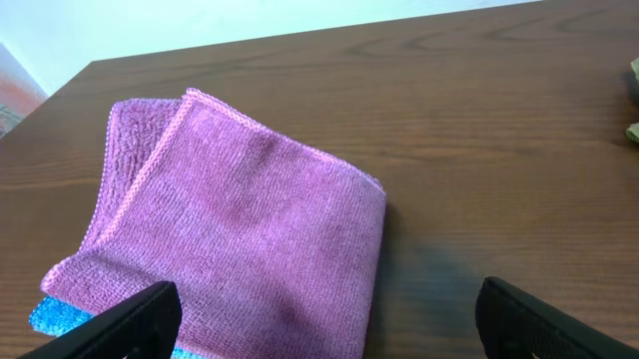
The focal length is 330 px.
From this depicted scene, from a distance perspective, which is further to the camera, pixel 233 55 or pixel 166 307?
pixel 233 55

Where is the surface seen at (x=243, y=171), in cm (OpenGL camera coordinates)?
(-4.2, 0.5, -17.0)

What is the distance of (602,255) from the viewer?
0.220 m

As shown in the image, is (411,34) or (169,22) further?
(169,22)

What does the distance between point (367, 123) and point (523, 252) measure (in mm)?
200

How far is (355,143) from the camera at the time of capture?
1.129 ft

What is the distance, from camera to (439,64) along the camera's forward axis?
42.5 centimetres

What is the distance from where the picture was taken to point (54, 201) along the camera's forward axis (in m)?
0.361

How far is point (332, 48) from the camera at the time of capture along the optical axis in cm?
50.9

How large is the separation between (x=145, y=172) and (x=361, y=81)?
0.323 m

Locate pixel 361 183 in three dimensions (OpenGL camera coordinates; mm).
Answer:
(22, -2, -186)

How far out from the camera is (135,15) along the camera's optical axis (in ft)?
1.940

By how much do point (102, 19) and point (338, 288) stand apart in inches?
27.87

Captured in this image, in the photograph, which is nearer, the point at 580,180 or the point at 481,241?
the point at 481,241

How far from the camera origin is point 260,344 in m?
0.151

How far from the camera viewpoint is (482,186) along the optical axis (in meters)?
0.277

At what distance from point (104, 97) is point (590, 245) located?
648mm

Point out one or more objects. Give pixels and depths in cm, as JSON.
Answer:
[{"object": "pink cloth", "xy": [250, 219], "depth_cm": 17.4}, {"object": "blue cloth", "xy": [55, 314], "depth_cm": 17.0}]
